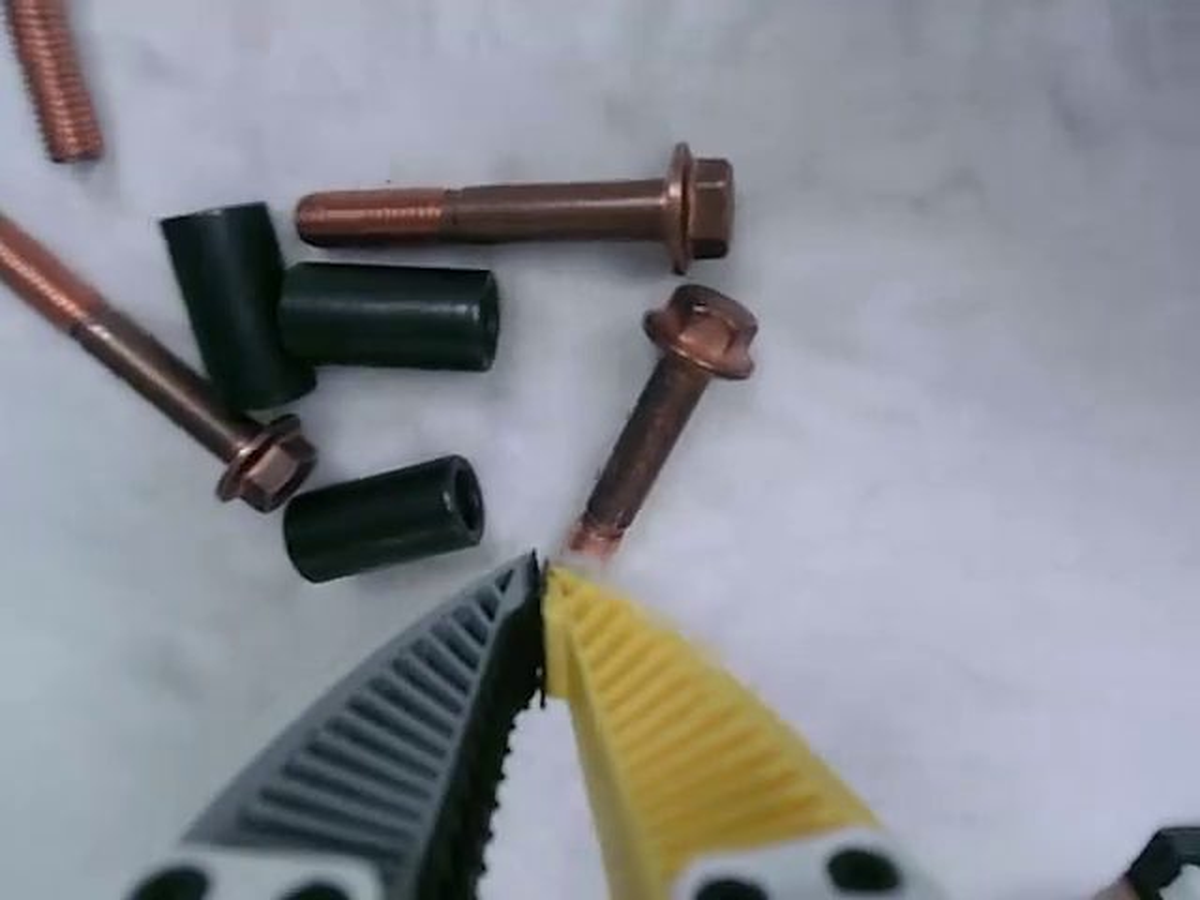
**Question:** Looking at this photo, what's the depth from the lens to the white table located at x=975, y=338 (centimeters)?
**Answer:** Estimated at 15 centimeters.

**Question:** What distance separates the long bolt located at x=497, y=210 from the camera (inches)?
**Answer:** Around 5 inches.

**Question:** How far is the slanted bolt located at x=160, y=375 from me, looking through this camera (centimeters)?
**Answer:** Maybe 15 centimeters.

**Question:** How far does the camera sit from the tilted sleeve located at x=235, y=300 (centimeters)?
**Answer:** Roughly 14 centimeters from the viewpoint.

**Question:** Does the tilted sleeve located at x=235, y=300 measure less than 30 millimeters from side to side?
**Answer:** Yes

